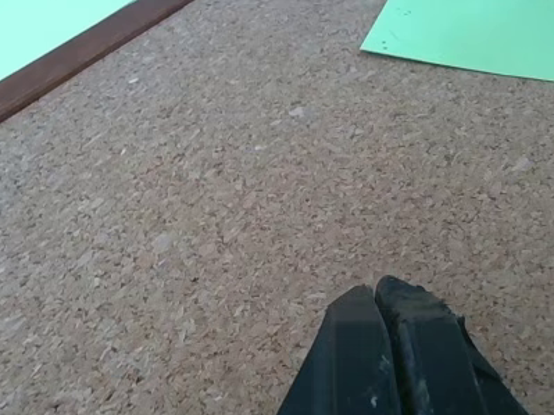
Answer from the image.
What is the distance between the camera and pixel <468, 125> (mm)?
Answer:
about 140 millimetres
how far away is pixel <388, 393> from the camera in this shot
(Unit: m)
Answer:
about 0.063 metres
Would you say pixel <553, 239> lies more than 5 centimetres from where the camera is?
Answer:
yes
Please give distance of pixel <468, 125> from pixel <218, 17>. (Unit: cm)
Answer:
about 10.7 centimetres
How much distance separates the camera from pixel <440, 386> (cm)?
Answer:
about 6.3 centimetres
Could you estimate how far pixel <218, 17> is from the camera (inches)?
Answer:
about 8.0 inches
